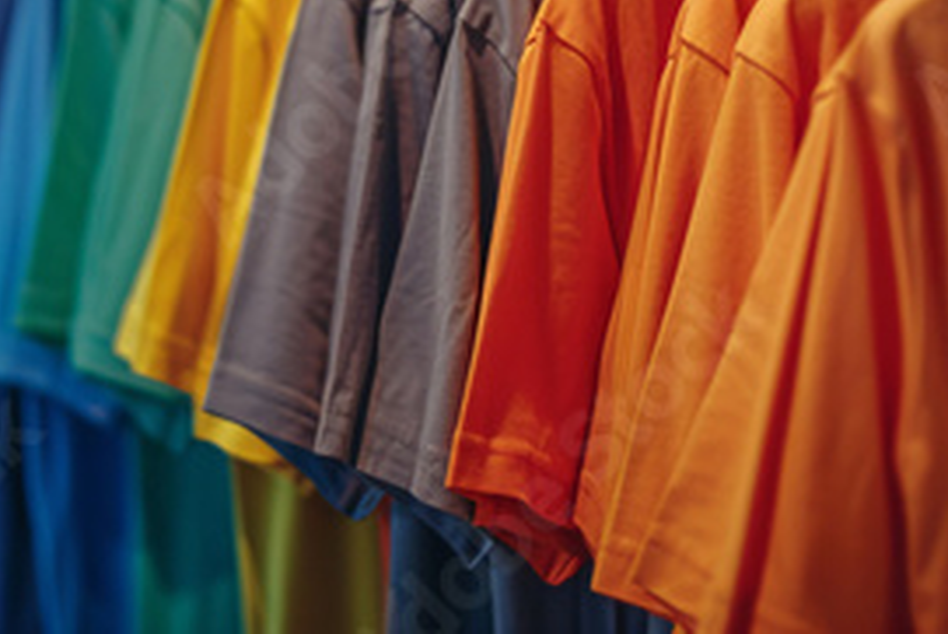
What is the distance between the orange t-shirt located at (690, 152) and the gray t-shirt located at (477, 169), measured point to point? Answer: 114 mm
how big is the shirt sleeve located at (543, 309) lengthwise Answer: 223 mm
